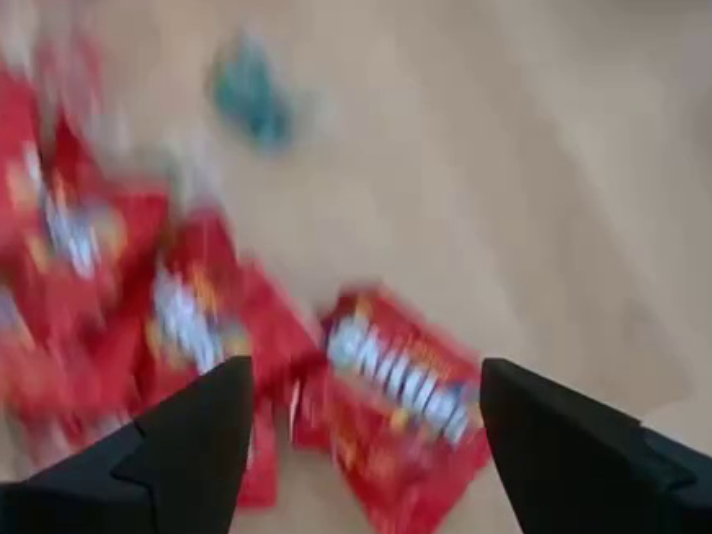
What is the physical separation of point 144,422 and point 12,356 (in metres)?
0.14

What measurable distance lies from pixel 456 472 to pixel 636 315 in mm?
91

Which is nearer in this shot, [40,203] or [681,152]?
[40,203]

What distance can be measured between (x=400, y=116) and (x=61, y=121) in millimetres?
136

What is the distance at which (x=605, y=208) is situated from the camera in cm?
21.5

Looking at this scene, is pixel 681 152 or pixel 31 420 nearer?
pixel 31 420

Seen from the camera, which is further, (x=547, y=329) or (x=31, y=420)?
(x=547, y=329)

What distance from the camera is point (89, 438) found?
0.17 meters

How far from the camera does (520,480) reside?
90 millimetres

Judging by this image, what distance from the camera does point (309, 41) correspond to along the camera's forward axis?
23.5cm

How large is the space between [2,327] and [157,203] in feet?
0.23

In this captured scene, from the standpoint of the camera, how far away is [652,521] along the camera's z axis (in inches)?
2.40

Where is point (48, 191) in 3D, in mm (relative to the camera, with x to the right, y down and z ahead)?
(-112, -27, 185)

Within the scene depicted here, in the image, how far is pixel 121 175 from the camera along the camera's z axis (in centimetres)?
21.6

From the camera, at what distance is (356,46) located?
23.5cm

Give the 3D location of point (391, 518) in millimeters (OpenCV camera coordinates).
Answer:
(11, 84, 174)

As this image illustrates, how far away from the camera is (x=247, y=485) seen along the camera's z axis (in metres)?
0.17

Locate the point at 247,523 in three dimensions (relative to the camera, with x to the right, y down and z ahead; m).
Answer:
(-0.039, 0.090, 0.181)

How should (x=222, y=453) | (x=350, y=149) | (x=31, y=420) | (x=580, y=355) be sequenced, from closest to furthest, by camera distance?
(x=222, y=453) → (x=31, y=420) → (x=580, y=355) → (x=350, y=149)

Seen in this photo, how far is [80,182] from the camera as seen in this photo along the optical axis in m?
0.19

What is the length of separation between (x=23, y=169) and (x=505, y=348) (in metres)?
0.19

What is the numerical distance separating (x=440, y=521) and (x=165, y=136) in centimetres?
18.5

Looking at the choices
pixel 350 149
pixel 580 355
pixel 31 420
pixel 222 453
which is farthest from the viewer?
pixel 350 149
